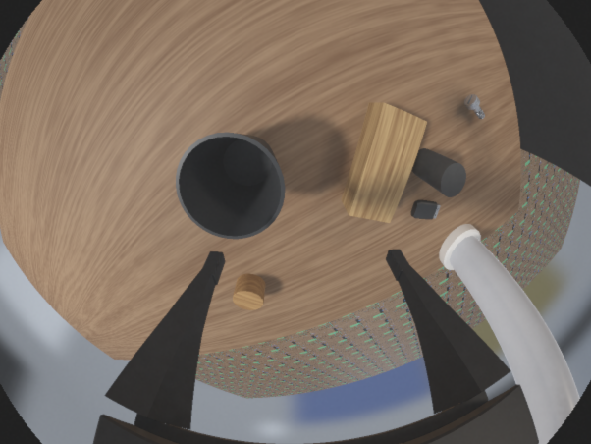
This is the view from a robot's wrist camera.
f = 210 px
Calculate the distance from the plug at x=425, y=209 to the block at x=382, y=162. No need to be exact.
About 12 cm
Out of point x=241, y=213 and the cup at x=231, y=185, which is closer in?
Point x=241, y=213
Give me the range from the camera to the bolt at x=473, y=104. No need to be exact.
About 16 cm
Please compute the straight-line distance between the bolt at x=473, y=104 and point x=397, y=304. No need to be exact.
About 216 cm
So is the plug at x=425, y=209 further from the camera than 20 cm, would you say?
Yep
